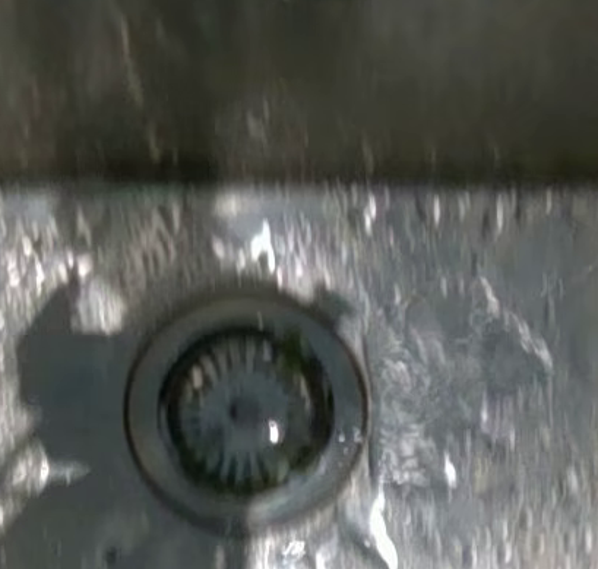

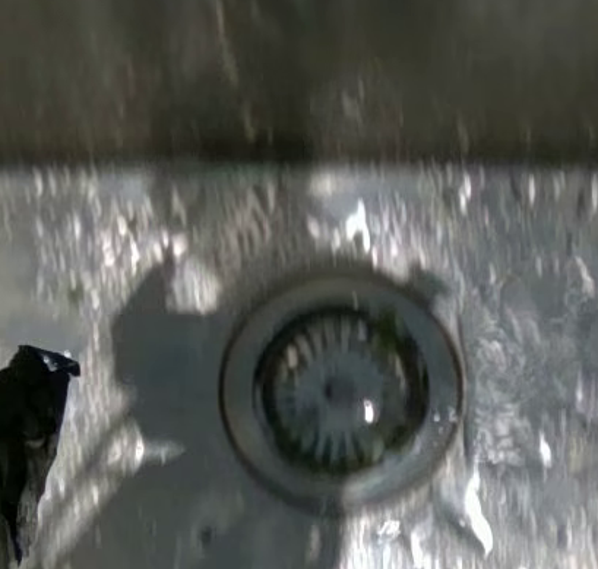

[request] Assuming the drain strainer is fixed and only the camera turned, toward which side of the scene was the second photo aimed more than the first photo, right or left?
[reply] Left
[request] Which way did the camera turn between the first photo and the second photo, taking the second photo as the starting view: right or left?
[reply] Right
